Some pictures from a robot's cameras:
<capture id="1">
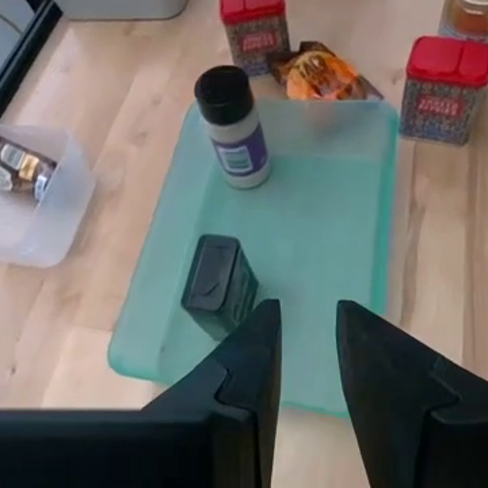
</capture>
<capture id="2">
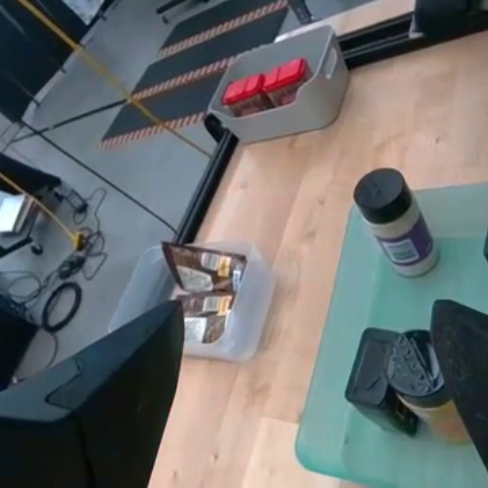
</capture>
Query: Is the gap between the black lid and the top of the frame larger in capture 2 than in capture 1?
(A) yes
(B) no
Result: (A)
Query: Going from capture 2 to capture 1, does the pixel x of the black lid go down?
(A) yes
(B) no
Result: (A)
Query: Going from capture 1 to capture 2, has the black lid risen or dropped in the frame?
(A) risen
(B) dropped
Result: (B)
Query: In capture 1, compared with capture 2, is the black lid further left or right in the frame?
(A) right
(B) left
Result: (B)
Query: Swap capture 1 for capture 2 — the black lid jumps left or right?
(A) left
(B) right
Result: (B)
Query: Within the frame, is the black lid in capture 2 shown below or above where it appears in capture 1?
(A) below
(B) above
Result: (A)
